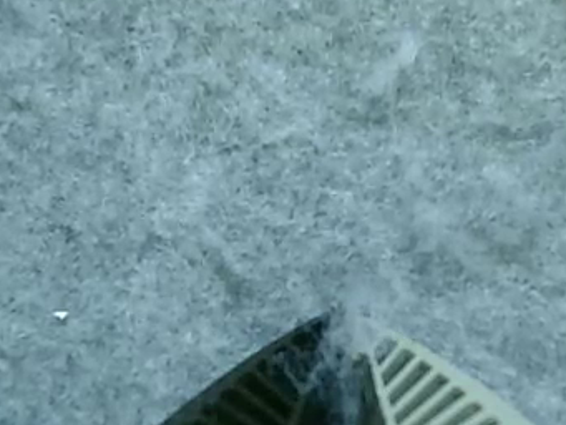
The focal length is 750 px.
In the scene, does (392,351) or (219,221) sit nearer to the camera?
(392,351)

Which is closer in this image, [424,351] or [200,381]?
[424,351]

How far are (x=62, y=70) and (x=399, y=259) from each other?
0.265ft

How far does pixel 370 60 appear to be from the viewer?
0.141 metres

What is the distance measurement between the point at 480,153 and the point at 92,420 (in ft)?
0.299

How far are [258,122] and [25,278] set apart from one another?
0.190ft

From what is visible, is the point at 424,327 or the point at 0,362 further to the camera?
the point at 0,362

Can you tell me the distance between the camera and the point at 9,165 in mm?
165

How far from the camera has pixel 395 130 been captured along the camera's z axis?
0.138m

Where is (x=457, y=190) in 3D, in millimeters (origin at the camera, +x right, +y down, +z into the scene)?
(32, -4, 134)

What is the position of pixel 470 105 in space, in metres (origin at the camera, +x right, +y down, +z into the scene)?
(0.034, -0.020, 0.135)

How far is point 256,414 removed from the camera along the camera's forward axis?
0.352 ft

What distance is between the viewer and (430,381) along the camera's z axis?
0.352ft

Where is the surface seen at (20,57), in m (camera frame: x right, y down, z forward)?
(-0.054, -0.032, 0.166)

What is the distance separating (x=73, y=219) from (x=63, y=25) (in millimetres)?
41

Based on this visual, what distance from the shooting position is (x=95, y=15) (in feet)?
0.529

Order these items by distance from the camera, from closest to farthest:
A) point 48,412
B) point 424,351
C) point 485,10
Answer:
1. point 424,351
2. point 485,10
3. point 48,412

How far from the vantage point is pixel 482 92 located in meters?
0.134

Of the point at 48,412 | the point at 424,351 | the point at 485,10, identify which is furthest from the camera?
the point at 48,412

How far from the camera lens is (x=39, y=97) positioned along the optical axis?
0.537ft

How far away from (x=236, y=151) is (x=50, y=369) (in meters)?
0.058

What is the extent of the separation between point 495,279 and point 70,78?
0.095 meters

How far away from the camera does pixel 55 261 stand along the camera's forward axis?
6.25 inches
